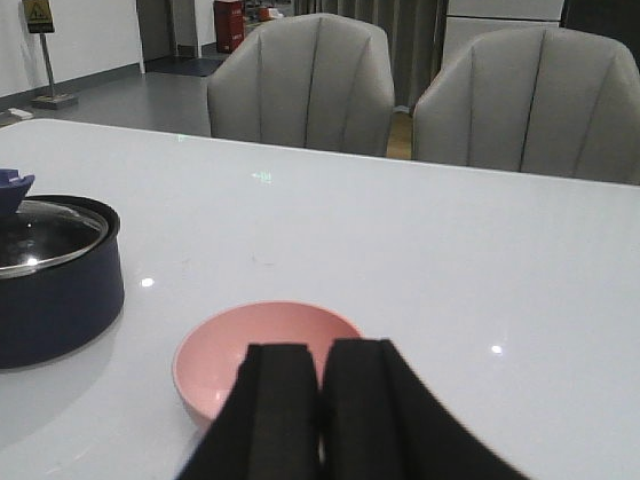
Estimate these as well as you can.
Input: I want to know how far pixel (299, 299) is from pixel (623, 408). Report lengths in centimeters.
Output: 28.6 centimeters
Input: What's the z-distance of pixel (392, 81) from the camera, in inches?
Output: 51.2 inches
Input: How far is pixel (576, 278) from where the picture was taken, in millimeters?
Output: 605 millimeters
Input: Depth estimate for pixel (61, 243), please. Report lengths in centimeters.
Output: 45.4 centimeters
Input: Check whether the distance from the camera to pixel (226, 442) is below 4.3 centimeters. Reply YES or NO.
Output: NO
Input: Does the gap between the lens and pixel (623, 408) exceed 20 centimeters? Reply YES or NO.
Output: YES
